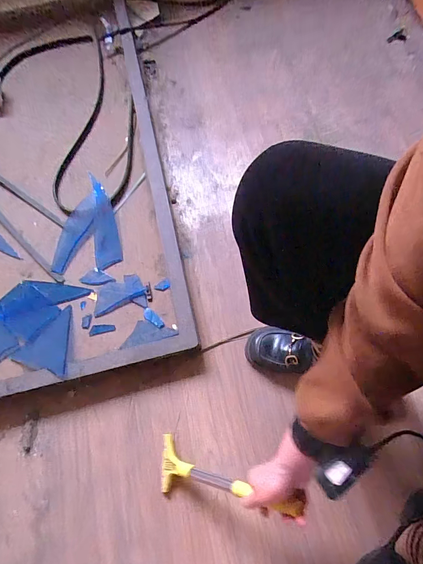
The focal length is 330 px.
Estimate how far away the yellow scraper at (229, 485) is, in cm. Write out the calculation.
Edges: (162, 450), (302, 515)
True span ≈ 24.6 cm
Apparent span = sqrt((302 - 162)^2 + (515 - 450)^2) = 154 px
Distance = focal length * true span / apparent span = 330 * 24.6 / 154 = 52.7 cm
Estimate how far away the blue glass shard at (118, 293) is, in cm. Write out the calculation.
Edges: (95, 305), (149, 293)
True span ≈ 12.5 cm
Apparent span = sqrt((149 - 95)^2 + (305 - 293)^2) = 55 px
Distance = focal length * true span / apparent span = 330 * 12.5 / 55 = 75.0 cm
